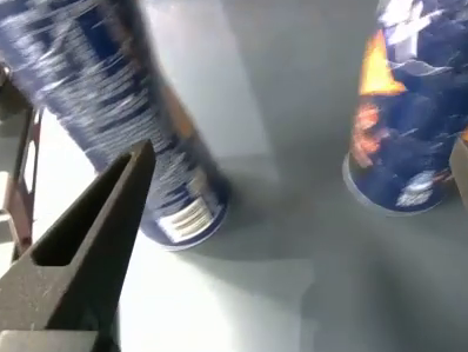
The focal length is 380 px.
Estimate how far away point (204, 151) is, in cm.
21.8
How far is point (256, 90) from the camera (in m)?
0.322
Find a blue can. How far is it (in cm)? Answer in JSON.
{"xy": [49, 6], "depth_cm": 10.6}
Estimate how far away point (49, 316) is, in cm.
6.8
